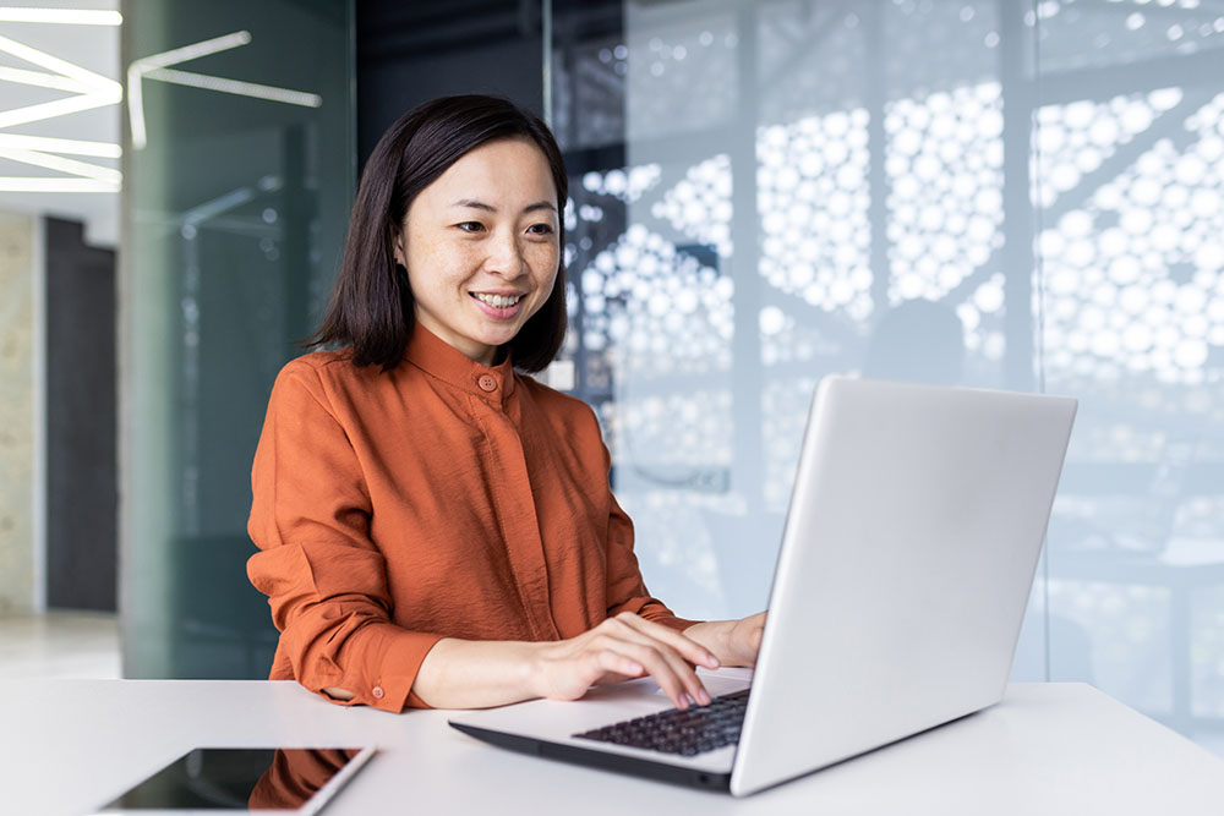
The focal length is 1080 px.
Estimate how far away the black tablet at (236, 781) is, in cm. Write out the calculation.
Edges: (100, 812), (375, 749)
Real span ≈ 19.3 cm
Span in the image = sqrt((375 - 100)^2 + (812 - 749)^2) = 282 px
Depth = focal length * real span / span in the image = 1080 * 19.3 / 282 = 73.9 cm
